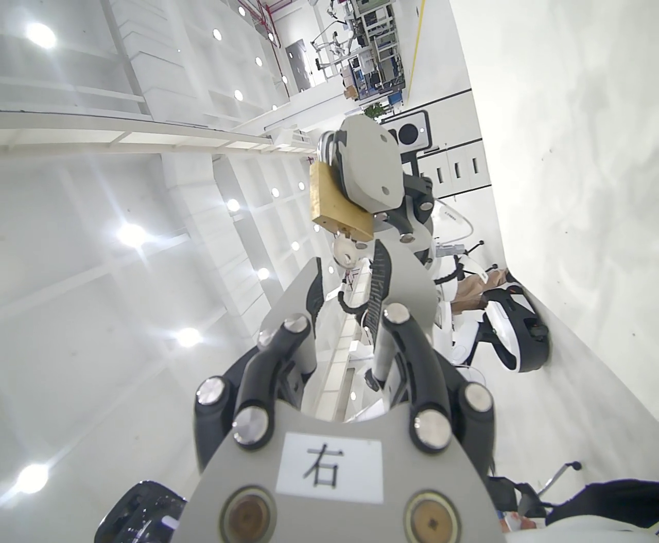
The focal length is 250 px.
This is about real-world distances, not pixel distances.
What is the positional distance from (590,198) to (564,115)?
0.088 metres

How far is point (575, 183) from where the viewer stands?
10.08 inches

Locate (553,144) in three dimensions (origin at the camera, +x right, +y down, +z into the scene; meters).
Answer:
(0.244, -0.129, 0.273)

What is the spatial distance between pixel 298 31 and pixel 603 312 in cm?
699.5

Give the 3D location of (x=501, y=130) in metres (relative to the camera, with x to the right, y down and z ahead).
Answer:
(0.261, -0.205, 0.392)

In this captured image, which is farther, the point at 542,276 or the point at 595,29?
the point at 542,276

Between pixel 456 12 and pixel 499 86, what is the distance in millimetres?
183

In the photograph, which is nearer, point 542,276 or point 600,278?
point 600,278

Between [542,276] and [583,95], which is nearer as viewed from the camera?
[583,95]

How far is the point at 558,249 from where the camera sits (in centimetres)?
32.7

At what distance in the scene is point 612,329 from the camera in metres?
0.254

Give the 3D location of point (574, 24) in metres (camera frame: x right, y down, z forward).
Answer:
(0.197, -0.196, 0.185)

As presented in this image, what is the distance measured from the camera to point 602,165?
8.29 inches

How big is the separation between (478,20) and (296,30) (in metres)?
6.664

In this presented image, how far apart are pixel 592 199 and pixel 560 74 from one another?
0.127 metres

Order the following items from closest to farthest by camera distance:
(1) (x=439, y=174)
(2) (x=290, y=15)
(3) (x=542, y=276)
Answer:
(3) (x=542, y=276), (1) (x=439, y=174), (2) (x=290, y=15)

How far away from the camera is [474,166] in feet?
5.711

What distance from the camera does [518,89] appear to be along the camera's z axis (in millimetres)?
306

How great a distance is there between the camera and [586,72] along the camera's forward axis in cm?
19.3

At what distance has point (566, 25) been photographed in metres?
0.194

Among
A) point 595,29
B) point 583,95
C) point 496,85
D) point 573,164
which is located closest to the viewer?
point 595,29

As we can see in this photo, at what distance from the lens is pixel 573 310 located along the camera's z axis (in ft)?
1.081

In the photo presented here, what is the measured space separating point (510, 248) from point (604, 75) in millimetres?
381
